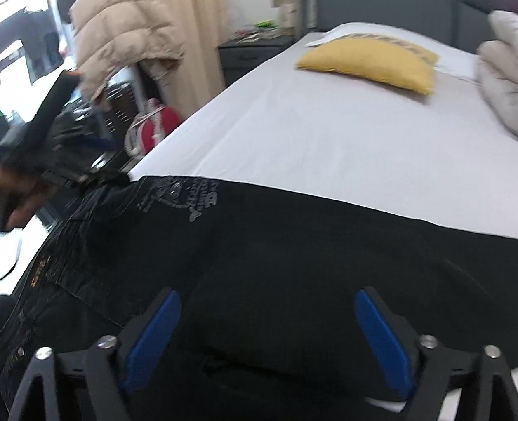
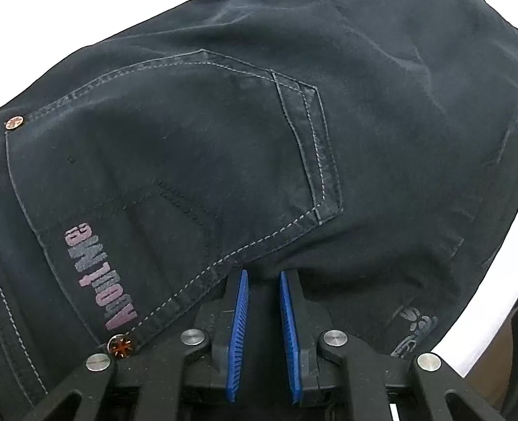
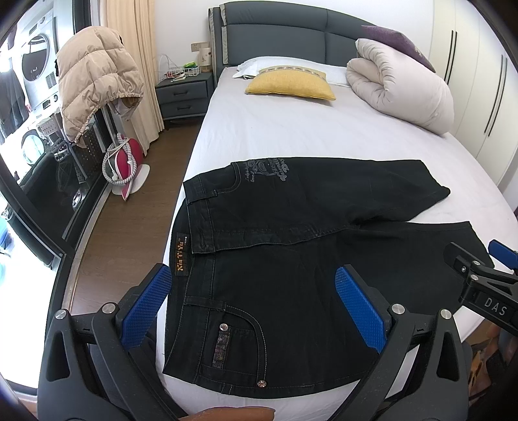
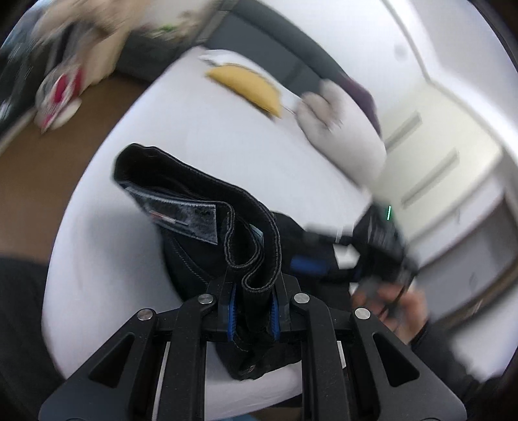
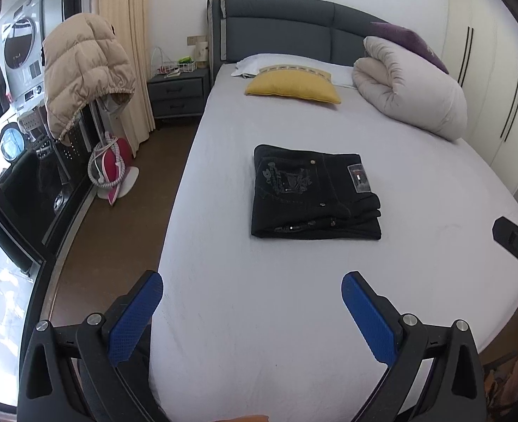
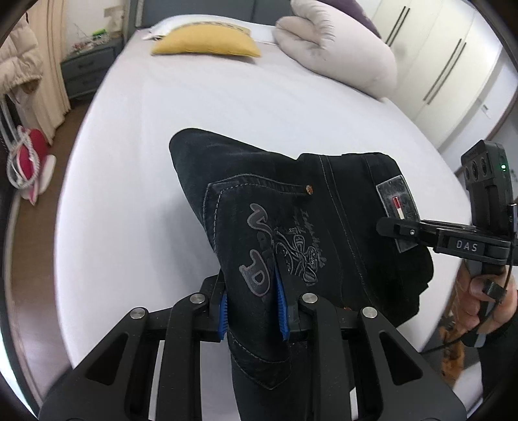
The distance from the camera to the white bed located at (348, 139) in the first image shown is 45.8 cm.
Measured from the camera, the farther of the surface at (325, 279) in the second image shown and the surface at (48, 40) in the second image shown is the surface at (48, 40) in the second image shown.
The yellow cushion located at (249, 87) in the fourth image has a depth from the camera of 91.4 cm.
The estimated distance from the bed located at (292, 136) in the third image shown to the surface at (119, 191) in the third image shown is 122.8 cm.
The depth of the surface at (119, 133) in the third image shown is 101.5 cm.
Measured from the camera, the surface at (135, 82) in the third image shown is 84.2 cm away.
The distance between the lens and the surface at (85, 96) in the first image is 88.1 cm.
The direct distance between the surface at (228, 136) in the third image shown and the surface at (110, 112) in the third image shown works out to 93.8 cm.
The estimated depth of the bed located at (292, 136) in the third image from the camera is 60.1 cm.
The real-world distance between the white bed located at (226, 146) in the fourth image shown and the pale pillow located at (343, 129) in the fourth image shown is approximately 85.1 cm.
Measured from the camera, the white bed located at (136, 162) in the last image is 27.4 cm away.
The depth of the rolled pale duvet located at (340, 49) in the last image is 61.4 cm.
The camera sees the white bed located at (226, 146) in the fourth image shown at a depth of 57.5 cm.
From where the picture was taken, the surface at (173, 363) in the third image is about 19.9 cm away.
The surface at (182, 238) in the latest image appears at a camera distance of 23.1 cm.
